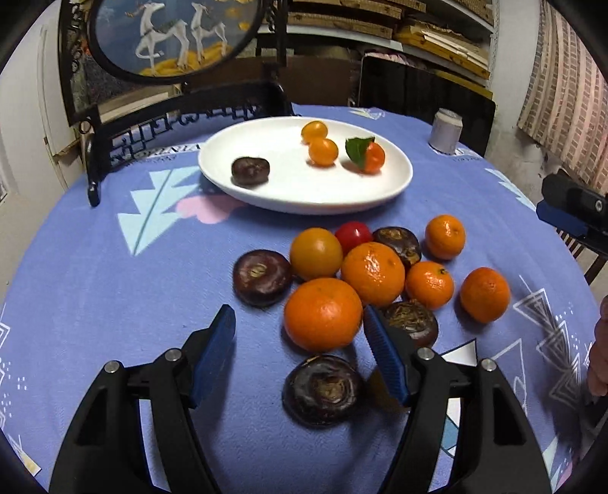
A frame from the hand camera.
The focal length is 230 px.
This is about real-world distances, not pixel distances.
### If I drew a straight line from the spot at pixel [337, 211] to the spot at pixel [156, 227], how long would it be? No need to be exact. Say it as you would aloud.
seventeen centimetres

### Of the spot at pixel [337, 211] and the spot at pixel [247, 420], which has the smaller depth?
the spot at pixel [247, 420]

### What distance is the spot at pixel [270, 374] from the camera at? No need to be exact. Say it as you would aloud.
twelve centimetres

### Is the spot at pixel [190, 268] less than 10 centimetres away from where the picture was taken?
no

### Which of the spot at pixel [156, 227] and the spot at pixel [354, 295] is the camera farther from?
the spot at pixel [156, 227]

